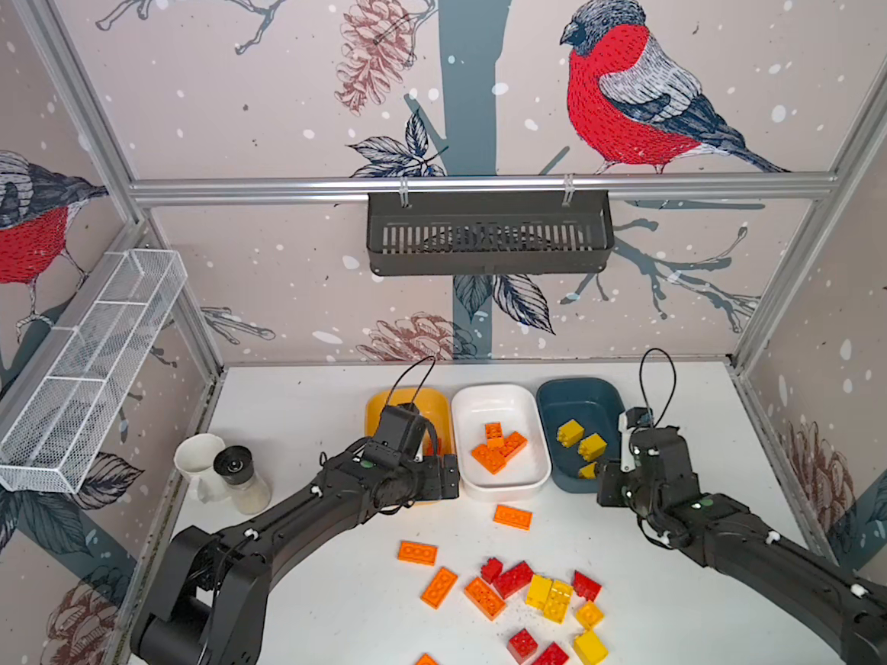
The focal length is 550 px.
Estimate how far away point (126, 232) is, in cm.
95.0
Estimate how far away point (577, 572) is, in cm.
89.7
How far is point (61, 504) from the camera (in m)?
0.812
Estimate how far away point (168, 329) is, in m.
1.111
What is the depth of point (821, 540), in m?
1.010
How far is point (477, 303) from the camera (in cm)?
117.4
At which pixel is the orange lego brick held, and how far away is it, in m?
(499, 447), 1.054 m
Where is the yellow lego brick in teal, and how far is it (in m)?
(573, 431), 1.075 m
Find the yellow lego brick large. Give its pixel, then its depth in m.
(551, 598), 0.880 m
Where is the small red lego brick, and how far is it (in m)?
(522, 645), 0.811 m
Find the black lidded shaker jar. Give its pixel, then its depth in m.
(235, 462), 0.928 m
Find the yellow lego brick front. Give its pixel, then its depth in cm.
(589, 648), 83.0 cm
